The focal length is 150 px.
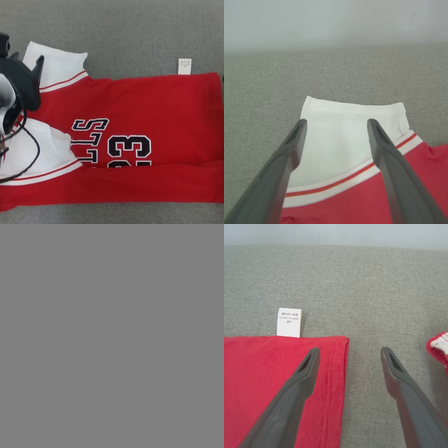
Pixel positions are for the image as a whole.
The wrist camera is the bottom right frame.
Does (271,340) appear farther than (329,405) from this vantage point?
Yes

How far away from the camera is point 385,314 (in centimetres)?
18.5

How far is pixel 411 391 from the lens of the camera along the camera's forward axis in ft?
0.22

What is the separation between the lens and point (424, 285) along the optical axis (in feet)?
0.66

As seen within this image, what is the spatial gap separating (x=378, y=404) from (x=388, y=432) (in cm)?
2.5

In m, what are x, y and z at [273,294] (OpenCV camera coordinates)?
(-0.085, -0.056, 0.219)

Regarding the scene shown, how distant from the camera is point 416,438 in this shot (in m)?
0.05

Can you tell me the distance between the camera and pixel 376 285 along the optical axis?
0.680ft

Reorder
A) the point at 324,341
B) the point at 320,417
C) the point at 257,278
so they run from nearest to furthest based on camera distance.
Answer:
the point at 320,417
the point at 324,341
the point at 257,278

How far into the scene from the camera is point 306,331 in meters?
0.19

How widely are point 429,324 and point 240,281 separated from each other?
27.1cm

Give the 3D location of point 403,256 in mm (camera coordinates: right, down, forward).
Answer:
(107, -127, 232)

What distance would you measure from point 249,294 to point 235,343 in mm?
77

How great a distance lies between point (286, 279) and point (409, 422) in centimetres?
23.1

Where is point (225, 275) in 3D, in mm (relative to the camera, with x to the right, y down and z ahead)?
(-169, -93, 251)

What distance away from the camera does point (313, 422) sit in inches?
5.65

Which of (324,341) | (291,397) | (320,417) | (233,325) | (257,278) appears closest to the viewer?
(291,397)

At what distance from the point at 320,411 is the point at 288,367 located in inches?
2.15

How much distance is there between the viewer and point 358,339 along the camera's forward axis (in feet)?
0.57

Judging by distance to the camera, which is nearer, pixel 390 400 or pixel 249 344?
pixel 390 400

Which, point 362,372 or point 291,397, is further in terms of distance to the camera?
point 362,372

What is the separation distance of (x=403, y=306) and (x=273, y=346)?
163 mm

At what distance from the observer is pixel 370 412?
143mm
